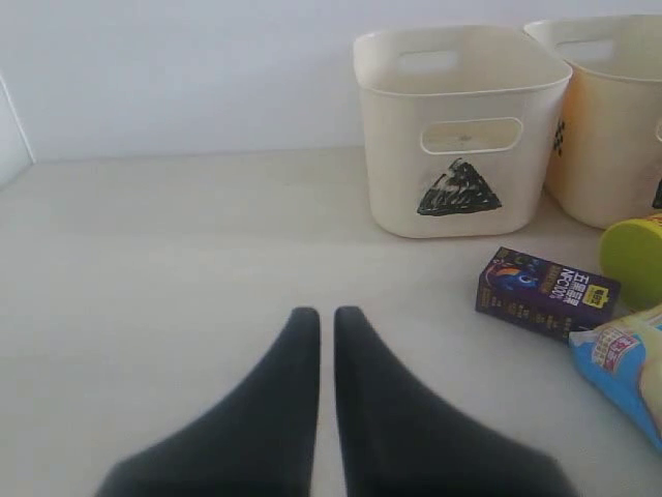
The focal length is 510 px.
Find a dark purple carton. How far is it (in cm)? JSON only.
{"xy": [552, 299], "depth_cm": 35.5}
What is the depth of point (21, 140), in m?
0.714
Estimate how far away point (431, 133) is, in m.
0.473
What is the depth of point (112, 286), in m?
0.465
